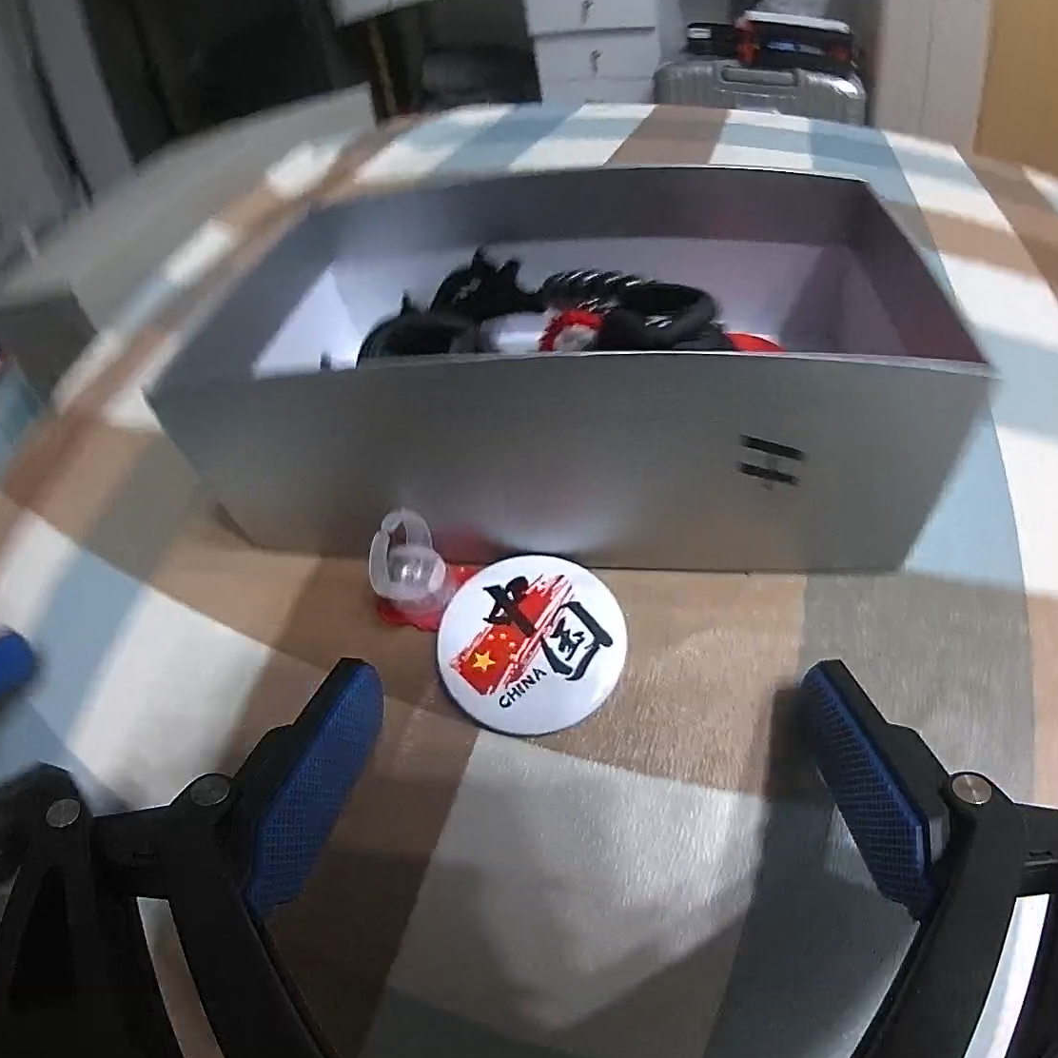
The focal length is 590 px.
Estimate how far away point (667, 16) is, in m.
1.160
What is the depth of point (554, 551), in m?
0.137
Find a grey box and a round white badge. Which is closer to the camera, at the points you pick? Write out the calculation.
Grey box: pixel (815, 456), depth ≈ 10.2 cm
Round white badge: pixel (530, 636), depth ≈ 12.5 cm
Depths: 10.2 < 12.5
Answer: grey box
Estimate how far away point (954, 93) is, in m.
0.955
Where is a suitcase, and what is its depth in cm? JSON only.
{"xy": [699, 82], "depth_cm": 101.2}
